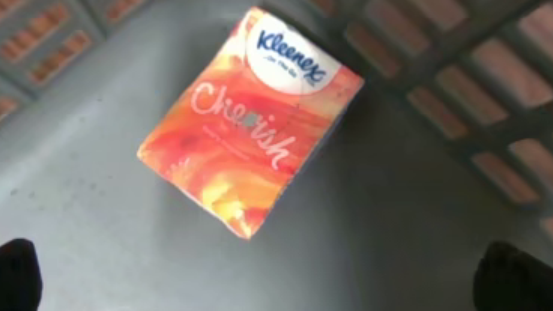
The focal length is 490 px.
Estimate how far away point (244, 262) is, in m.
0.193
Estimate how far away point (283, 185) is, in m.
0.169
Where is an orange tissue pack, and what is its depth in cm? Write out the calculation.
Location: (245, 125)
Opposite edges: (192, 198), (306, 40)
Span in the image = √((306 - 192)² + (198 - 40)²) = 195 px
Real span ≈ 7.1 cm
Distance = focal length × real span / span in the image = 490 × 7.1 / 195 = 17.8 cm
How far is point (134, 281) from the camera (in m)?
0.188
